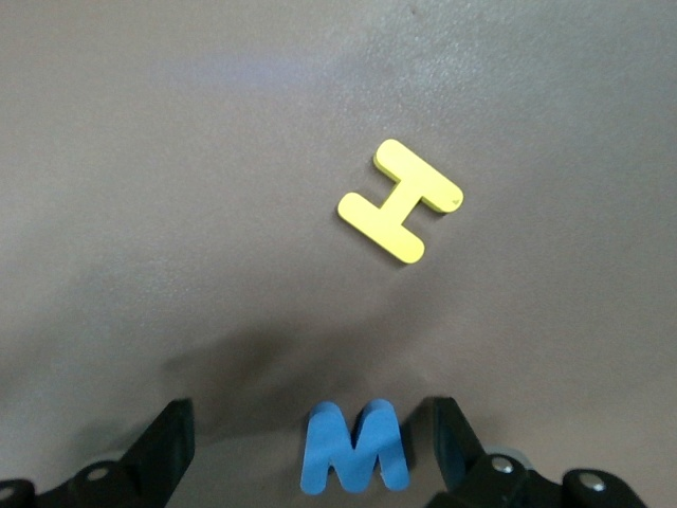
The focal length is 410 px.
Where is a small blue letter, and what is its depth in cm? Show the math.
Pixel: (330, 449)
Edges: (305, 449), (401, 444)
Apparent size = √((401 − 305)² + (449 − 444)²) = 96 px
Actual size ≈ 3.3 cm
Distance from the camera = focal length × actual size ÷ apparent size = 410 × 3.3 ÷ 96 = 14.1 cm
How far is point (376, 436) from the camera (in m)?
0.141
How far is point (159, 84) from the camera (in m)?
0.133
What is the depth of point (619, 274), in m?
0.142
